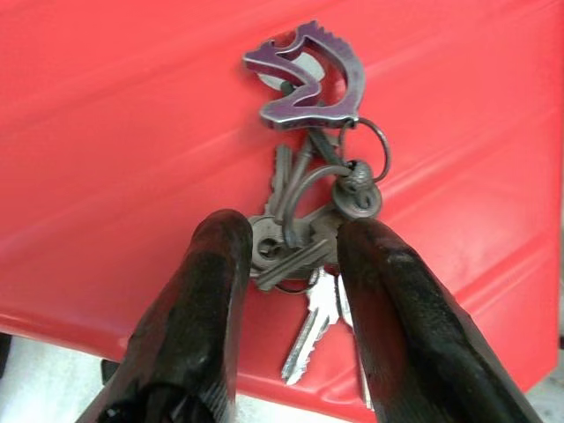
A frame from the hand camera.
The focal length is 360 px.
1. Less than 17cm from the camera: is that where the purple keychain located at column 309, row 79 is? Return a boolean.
True
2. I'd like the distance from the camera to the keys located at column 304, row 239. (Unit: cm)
11.6
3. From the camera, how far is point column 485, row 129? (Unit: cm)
14.5
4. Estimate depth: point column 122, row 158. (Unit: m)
0.121
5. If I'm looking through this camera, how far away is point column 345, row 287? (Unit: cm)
9.6
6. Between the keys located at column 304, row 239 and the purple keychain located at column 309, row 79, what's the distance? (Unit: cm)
5.6
